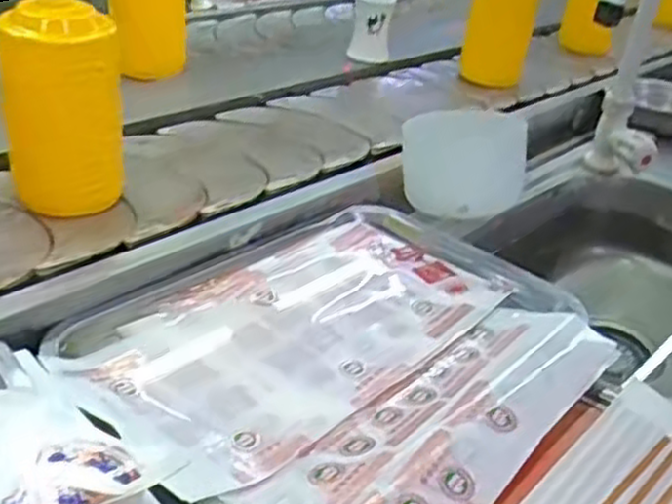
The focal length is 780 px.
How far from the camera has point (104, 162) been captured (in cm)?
67.3

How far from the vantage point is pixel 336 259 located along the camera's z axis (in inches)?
26.75

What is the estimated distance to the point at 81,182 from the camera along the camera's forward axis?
668 millimetres

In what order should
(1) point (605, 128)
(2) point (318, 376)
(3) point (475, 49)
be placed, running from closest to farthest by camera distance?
(2) point (318, 376) → (1) point (605, 128) → (3) point (475, 49)

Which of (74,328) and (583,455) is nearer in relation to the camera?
(583,455)

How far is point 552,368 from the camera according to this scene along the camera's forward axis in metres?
0.552

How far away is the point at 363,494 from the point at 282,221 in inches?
12.99

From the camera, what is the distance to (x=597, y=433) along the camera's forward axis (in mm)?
511

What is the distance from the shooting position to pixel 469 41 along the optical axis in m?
1.167

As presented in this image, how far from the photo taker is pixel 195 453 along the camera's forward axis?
45.9cm

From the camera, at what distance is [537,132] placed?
1081 mm

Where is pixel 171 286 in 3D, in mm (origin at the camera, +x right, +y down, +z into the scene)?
(-129, 27, 618)

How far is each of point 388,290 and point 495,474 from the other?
21.8 centimetres

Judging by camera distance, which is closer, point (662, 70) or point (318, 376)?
point (318, 376)

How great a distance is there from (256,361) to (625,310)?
21.88 inches

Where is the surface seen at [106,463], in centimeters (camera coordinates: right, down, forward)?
(-11.0, 10.2, 37.8)

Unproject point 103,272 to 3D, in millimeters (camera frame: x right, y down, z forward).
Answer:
(-179, 16, 612)

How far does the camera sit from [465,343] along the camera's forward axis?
1.953 feet

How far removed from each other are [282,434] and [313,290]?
17.2 cm

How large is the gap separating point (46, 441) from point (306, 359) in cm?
20.6

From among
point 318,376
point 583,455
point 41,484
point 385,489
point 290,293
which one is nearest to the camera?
point 41,484

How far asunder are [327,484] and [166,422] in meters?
0.108

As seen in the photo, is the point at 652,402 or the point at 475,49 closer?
the point at 652,402
